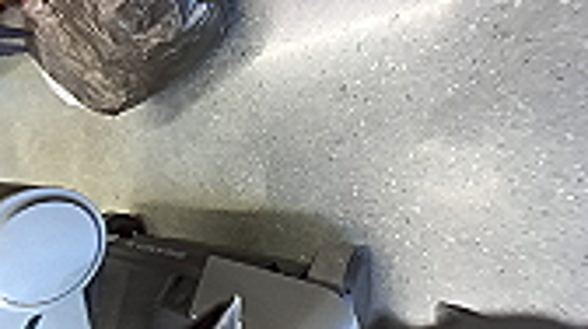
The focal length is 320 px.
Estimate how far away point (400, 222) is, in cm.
49.8
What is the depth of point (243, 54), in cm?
59.1
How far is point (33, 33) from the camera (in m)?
0.545
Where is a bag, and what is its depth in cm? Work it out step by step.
Position in the image: (127, 50)
Edge pixels: (36, 57), (197, 57)
Span in the image = 197 − 36 = 161 px
Actual span ≈ 27.9 cm
Depth = focal length × actual span ÷ span in the image = 320 × 27.9 ÷ 161 = 55.5 cm
